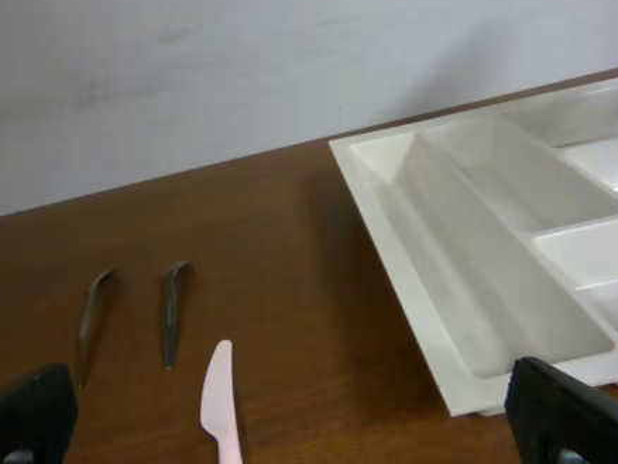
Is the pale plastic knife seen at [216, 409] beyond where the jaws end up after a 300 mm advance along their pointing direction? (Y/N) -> N.
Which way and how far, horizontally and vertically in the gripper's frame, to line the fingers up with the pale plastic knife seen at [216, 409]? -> It's 0.049 m to the left and 0.162 m down in the gripper's frame.
